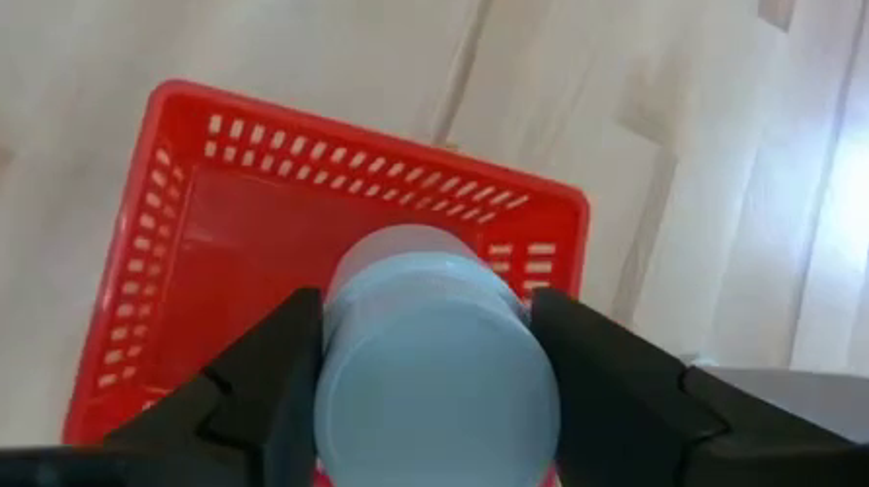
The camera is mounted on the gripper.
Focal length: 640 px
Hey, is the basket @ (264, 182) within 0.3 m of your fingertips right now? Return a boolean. true
